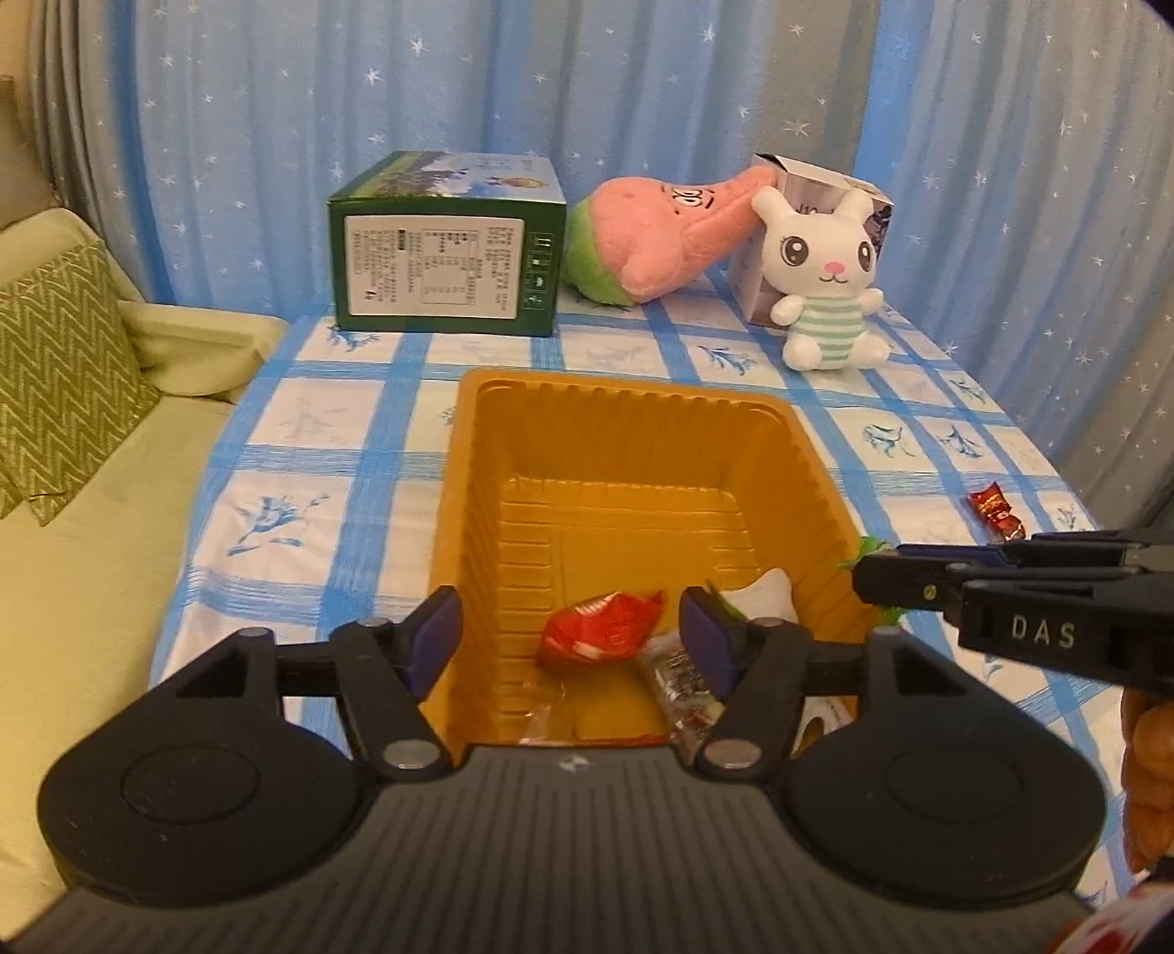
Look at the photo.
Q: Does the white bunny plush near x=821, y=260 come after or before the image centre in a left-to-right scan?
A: After.
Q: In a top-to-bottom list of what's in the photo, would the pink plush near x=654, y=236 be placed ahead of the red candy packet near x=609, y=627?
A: Yes.
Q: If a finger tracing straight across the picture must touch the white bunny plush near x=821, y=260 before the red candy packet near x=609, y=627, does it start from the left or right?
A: Right.
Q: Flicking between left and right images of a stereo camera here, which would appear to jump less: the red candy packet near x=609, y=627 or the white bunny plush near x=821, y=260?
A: The white bunny plush.
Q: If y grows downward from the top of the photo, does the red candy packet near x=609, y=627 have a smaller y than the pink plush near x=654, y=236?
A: No.
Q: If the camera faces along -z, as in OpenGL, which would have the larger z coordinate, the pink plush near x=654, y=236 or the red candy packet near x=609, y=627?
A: The red candy packet.
